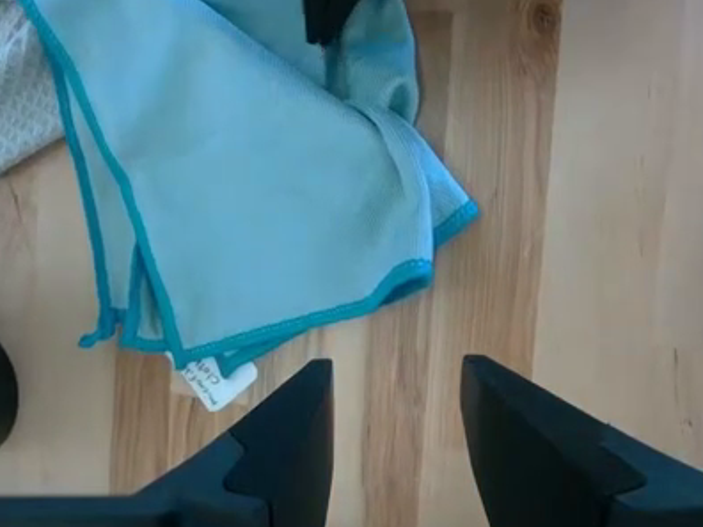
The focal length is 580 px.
The actual distance between the spot at (16,437) and the spot at (18,9) is close to 233 mm.
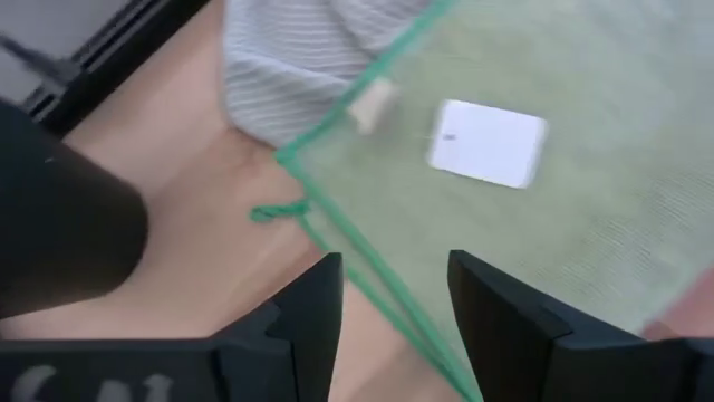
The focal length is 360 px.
The actual distance between the spot at (347,142) and the spot at (46,208) is close to 145 mm.
